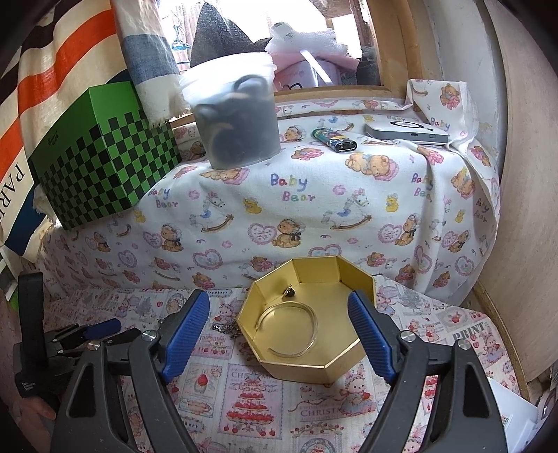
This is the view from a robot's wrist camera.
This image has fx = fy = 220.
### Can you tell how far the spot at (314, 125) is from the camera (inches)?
10 inches.

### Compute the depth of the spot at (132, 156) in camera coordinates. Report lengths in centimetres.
17 centimetres.

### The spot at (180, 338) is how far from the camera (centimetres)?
8 centimetres.

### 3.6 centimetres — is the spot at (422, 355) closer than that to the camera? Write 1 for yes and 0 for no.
0

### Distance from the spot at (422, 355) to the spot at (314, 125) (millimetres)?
262 millimetres.

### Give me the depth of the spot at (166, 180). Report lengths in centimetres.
21 centimetres.

